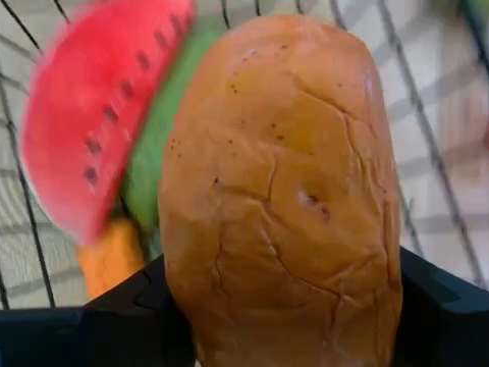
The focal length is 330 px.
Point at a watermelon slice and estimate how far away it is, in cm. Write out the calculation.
Pixel: (90, 112)
Edges: (32, 77), (142, 124)
Apparent span = √((142 - 32)² + (124 - 77)²) = 120 px
Real span ≈ 6.4 cm
Depth = focal length × real span / apparent span = 330 × 6.4 / 120 = 17.6 cm
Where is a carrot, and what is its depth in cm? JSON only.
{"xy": [114, 259], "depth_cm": 17.6}
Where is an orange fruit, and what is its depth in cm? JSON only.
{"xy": [283, 194], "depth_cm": 6.1}
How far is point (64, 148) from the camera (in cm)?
16.7
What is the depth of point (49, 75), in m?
0.173
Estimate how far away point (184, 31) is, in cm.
18.4
